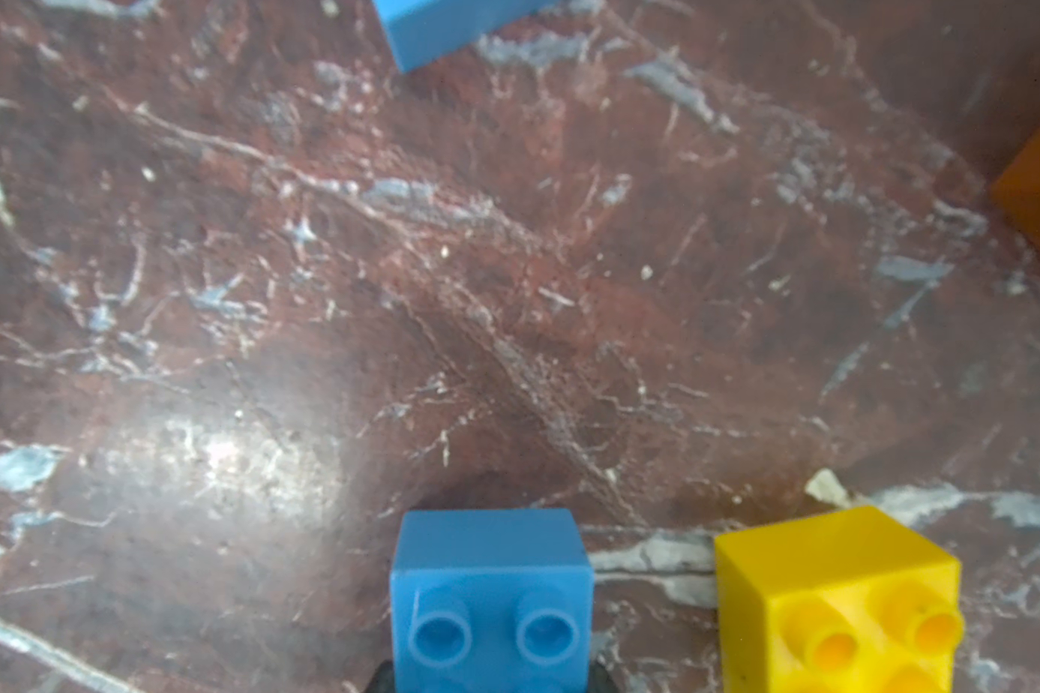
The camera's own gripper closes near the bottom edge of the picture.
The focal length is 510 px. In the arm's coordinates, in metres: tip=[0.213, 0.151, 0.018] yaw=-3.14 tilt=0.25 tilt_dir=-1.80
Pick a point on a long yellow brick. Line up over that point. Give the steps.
Long yellow brick: pixel (848, 681)
Going straight down, the gripper lands at: (490, 687)
Error right in the image ≈ 0.060 m
Error up in the image ≈ 0.009 m
Image right, in the arm's axes = (cos(yaw), sin(yaw)) = (cos(-3.14), sin(-3.14)) = (-1.000, -0.002)
Image up, in the arm's axes = (-sin(yaw), cos(yaw)) = (0.002, -1.000)
Move = error right × image right + error up × image up = 0.060 × (-1.000, -0.002) + 0.009 × (0.002, -1.000) = (-0.060, -0.009) m
Target = tip + move = (0.213, 0.151) + (-0.060, -0.009) = (0.153, 0.142) m
Length of the move = √((-0.060)² + (-0.009)²) = 0.061 m
Lined up before the move (within 0.02 m)? 0.061 ≥ 0.02, so no
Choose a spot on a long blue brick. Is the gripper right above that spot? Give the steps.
Long blue brick: pixel (493, 659)
Going straight down, the gripper lands at: (490, 687)
Error right in the image ≈ 0.000 m
Error up in the image ≈ 0.015 m
Image right, in the arm's axes = (cos(yaw), sin(yaw)) = (cos(-3.14), sin(-3.14)) = (-1.000, -0.002)
Image up, in the arm's axes = (-sin(yaw), cos(yaw)) = (0.002, -1.000)
Move = error right × image right + error up × image up = 0.000 × (-1.000, -0.002) + 0.015 × (0.002, -1.000) = (0.000, -0.015) m
Target = tip + move = (0.213, 0.151) + (0.000, -0.015) = (0.213, 0.136) m
Length of the move = √(0.000² + (-0.015)²) = 0.015 m
Lined up (within 0.02 m)? 0.015 < 0.02, so yes
